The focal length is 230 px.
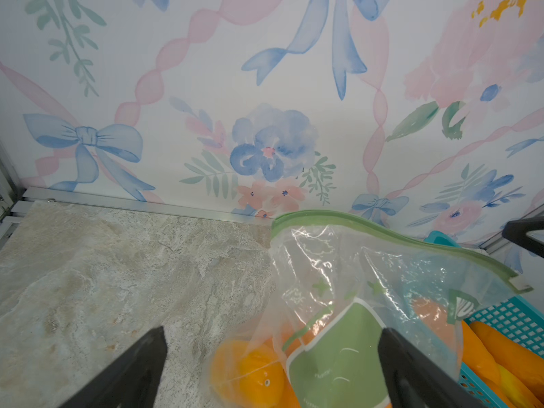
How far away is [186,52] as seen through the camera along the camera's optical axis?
0.926 ft

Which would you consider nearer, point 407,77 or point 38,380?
point 38,380

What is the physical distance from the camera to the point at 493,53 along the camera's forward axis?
338 mm

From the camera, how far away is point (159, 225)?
390 mm

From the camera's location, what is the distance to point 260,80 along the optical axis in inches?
12.44

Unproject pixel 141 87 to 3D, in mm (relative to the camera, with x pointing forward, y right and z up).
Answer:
(302, -171, 142)

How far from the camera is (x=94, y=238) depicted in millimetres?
341

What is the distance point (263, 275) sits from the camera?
0.394 meters

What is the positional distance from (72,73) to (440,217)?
79.6 centimetres

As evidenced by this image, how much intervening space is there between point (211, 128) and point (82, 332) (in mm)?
295

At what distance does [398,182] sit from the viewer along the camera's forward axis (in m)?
0.499

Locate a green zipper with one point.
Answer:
[375,234]

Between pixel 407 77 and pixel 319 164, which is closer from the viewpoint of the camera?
pixel 407 77

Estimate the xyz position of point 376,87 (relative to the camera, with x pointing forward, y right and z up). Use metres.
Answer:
(0.346, 0.158, 0.165)

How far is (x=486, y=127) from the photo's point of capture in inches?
16.84

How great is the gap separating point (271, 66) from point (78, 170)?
340 mm

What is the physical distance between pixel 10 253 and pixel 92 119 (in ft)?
0.634

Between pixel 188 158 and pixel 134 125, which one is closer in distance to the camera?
pixel 134 125
